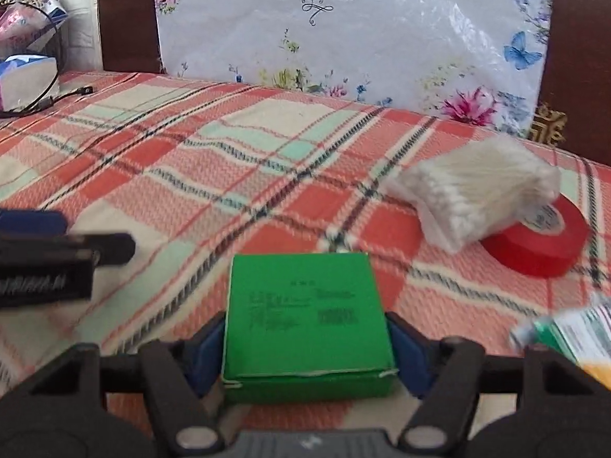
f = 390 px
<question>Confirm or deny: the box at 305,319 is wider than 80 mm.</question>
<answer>no</answer>
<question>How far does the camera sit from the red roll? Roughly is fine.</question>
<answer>roughly 177 mm</answer>
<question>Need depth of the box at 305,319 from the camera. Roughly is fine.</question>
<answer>roughly 120 mm</answer>
